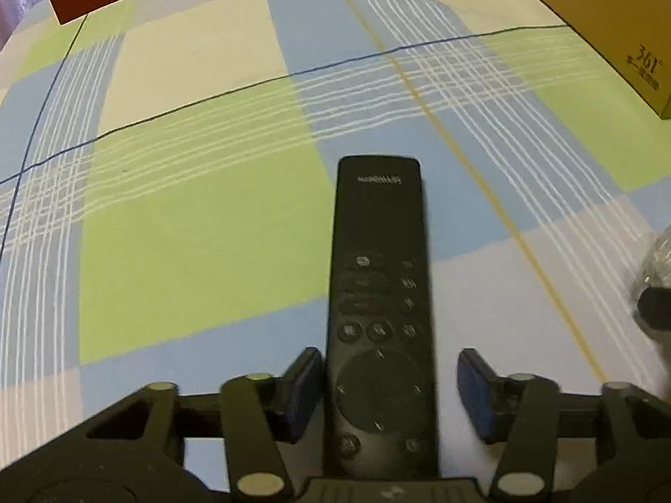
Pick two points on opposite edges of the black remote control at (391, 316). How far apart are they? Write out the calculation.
Real size: about 3.6 cm
Edges: (328, 316), (430, 316)
Size in the image = 430 - 328 = 102 px
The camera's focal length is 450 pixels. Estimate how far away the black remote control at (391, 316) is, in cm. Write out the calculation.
Distance = focal length * real size / size in the image = 450 * 3.6 / 102 = 15.9 cm
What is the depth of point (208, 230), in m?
0.207
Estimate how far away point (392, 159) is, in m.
0.205
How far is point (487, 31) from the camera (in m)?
0.310
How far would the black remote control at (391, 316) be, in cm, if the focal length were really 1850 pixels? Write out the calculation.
Distance = focal length * real size / size in the image = 1850 * 3.6 / 102 = 65.3 cm
